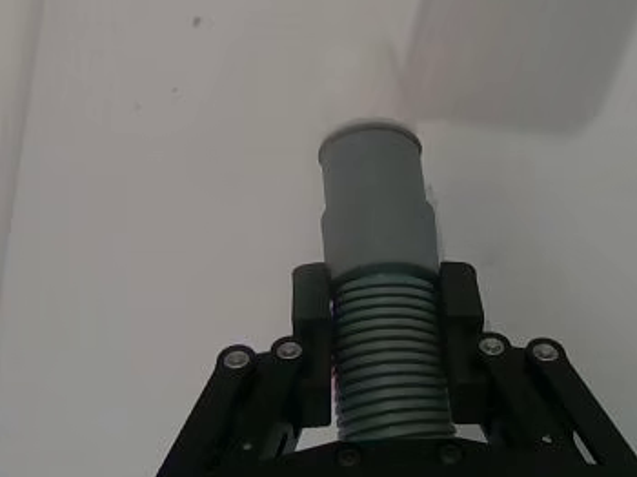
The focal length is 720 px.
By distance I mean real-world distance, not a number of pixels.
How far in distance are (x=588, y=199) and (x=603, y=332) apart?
0.117 ft

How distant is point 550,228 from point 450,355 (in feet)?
0.228

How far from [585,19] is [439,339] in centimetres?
11.2

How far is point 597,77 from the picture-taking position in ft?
0.643

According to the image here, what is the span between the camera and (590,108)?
19.5cm

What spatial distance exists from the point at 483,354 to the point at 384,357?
0.020 m

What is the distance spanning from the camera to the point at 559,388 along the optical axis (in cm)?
13.4

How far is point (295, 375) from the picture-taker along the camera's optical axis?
5.61 inches

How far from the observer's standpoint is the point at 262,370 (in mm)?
143

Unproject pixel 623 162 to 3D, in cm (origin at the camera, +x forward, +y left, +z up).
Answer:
(18.6, -8.2, 2.0)

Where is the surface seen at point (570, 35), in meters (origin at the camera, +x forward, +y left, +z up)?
(0.204, -0.074, 0.060)

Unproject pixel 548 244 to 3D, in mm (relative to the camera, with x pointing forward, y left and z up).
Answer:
(195, -64, -2)

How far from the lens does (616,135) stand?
0.189 meters

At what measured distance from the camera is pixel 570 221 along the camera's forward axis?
193mm

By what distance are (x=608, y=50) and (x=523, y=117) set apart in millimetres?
30

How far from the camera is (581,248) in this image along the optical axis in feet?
0.621

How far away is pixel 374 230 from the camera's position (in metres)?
0.165
